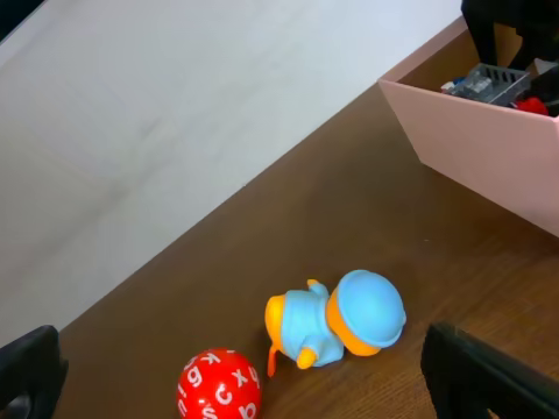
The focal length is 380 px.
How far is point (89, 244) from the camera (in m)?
0.637
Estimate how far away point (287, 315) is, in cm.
28.5
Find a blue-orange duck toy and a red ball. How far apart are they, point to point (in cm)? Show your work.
Blue-orange duck toy: pixel (319, 324), depth ~ 27.6 cm
Red ball: pixel (218, 395), depth ~ 26.1 cm
Gap across the image ~ 8.6 cm
Depth gap = 27.6 - 26.1 = 1.5 cm
Straight-line distance = sqrt(gap across the image**2 + depth gap**2) = sqrt(8.6**2 + 1.5**2) = 8.7 cm
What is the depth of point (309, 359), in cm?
27.0
